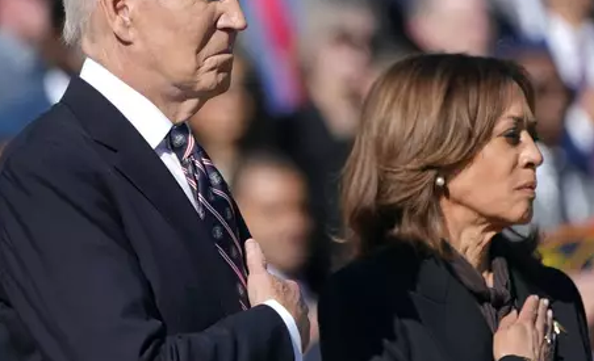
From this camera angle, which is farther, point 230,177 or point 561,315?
point 230,177

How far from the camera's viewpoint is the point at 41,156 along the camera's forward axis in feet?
22.1

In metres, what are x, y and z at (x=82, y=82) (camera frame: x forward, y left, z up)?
(7.11, 0.42, 0.19)

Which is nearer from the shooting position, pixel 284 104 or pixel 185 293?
pixel 185 293

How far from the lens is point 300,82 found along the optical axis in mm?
17278

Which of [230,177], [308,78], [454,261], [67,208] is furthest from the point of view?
[308,78]

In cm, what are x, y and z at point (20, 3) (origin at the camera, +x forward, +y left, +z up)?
(1590, 121, 77)

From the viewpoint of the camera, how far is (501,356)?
8166 millimetres

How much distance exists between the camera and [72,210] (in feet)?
21.6

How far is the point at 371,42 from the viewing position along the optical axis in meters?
17.0

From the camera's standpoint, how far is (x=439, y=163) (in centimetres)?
856

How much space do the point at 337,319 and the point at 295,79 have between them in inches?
360

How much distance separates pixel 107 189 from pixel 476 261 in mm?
2095

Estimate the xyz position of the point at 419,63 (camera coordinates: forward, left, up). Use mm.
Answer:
(8693, -294, 279)

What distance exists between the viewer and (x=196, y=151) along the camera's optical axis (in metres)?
7.36

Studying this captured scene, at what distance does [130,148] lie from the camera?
6.90 m

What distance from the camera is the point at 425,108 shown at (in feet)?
28.0

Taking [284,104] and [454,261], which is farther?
[284,104]

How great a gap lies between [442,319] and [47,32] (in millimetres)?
7688

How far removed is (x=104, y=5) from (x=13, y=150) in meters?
0.34

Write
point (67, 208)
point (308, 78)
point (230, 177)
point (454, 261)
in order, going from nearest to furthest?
point (67, 208), point (454, 261), point (230, 177), point (308, 78)

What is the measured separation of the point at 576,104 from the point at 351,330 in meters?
9.52

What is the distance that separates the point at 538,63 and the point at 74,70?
2294mm
